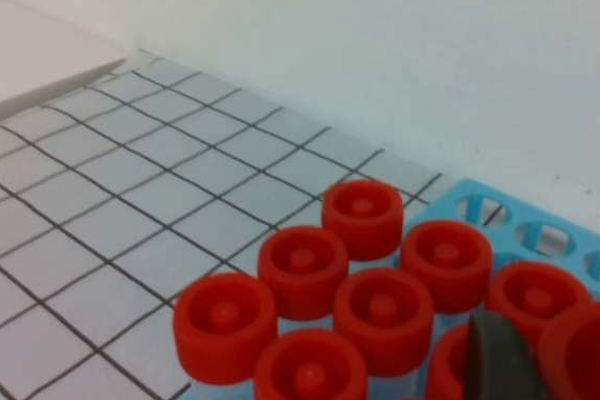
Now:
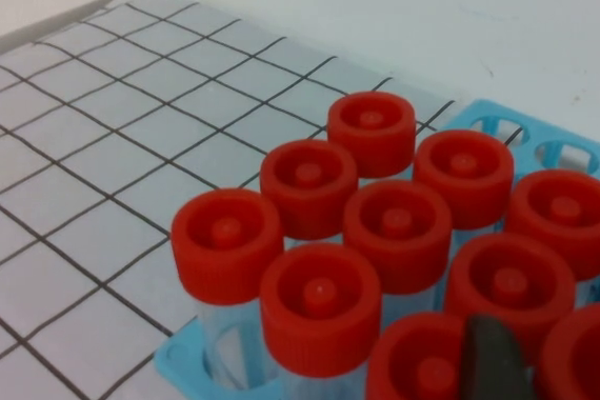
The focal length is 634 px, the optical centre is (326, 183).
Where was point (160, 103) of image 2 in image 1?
[161, 169]
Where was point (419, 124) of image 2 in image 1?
[408, 197]
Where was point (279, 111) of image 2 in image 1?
[275, 179]
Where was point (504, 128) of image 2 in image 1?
[488, 205]
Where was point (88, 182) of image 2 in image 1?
[88, 246]
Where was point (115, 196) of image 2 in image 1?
[113, 261]
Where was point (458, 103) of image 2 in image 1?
[446, 176]
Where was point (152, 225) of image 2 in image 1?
[148, 291]
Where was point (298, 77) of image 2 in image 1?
[294, 146]
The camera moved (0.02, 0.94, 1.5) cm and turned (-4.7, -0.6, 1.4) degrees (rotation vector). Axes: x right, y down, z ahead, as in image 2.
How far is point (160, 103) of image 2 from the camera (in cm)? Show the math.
Match in image 1: (161, 169)
Lens distortion: small
With the camera's turn undone = (161, 169) rotated by (4.7, 0.6, -1.4) degrees = (166, 121)
Shift in y = 121 - 103 = 18 px
Pixels from centre = 121 - 183 = -62 px
Depth = (focal length · move down - pixels from centre · move ahead) / shift = (634 · 0.94 - (-62) · 1.5) / 18 = (595.96 - (-93)) / 18 = 688.96 / 18 = 38.3 cm
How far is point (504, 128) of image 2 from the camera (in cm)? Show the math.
Match in image 1: (488, 205)
Lens distortion: small
With the camera's turn undone = (488, 205) rotated by (4.7, 0.6, -1.4) degrees = (495, 149)
Shift in y = 149 - 128 = 21 px
Pixels from centre = 149 - 183 = -34 px
Depth = (focal length · move down - pixels from centre · move ahead) / shift = (634 · 0.94 - (-34) · 1.5) / 21 = (595.96 - (-51)) / 21 = 646.96 / 21 = 30.8 cm
